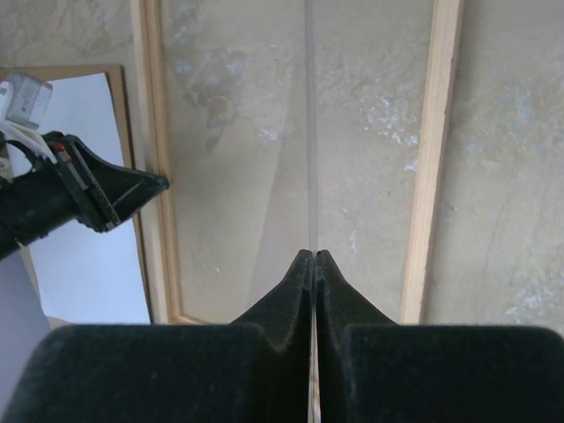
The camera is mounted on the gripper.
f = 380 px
Q: Estimate the true distance between the surface at column 195, row 21 and the surface at column 338, row 159. Report lengths in inches.
A: About 8.2 inches.
Q: Between the surface at column 480, row 79 and the surface at column 115, row 140, which is nearer the lens?
A: The surface at column 480, row 79 is nearer.
Q: depth of the surface at column 154, row 305
Report lengths in inches.
A: Maybe 21.9 inches.
Q: Looking at this photo, is the surface at column 68, row 59 farther from the camera than the surface at column 195, row 21? Yes or no?
A: yes
